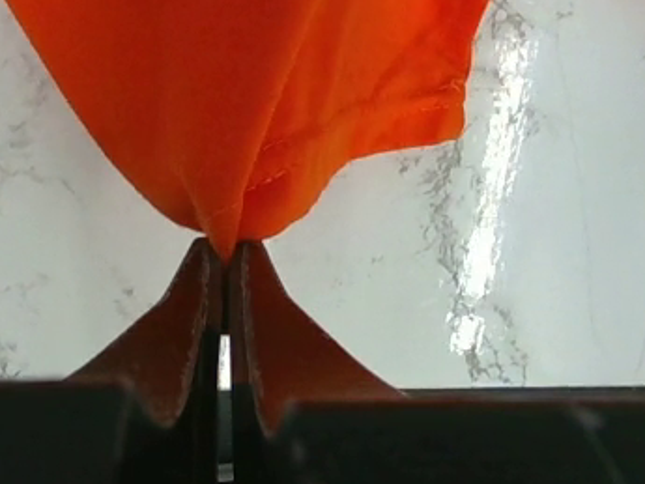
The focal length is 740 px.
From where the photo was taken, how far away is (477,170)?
0.825 feet

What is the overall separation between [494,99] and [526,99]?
0.012m

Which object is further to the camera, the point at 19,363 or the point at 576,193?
the point at 576,193

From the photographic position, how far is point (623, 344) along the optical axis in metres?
0.296

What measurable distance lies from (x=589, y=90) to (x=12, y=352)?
20.7 centimetres

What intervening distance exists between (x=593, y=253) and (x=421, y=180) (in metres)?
0.077

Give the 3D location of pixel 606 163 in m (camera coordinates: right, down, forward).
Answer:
(0.099, -0.028, 0.269)

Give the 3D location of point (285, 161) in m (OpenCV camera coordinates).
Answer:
(-0.009, -0.020, 0.178)

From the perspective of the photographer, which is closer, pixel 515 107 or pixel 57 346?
pixel 57 346

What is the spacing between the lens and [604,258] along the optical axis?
281 millimetres

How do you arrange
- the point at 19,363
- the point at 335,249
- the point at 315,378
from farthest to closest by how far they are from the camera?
the point at 335,249 > the point at 19,363 > the point at 315,378

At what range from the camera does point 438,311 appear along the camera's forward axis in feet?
0.859

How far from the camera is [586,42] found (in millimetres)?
252

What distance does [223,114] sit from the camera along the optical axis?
163 mm

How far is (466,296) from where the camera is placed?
10.40 inches

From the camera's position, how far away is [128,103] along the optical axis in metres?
0.170

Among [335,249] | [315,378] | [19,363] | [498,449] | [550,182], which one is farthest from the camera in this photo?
[550,182]

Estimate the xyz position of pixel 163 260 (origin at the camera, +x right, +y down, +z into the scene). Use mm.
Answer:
(-48, 6, 221)

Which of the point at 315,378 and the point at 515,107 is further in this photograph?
the point at 515,107

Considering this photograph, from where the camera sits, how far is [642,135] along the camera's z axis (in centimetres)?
27.1

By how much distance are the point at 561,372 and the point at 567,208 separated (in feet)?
0.208

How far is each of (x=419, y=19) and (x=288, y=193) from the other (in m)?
0.069

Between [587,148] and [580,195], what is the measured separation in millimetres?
17
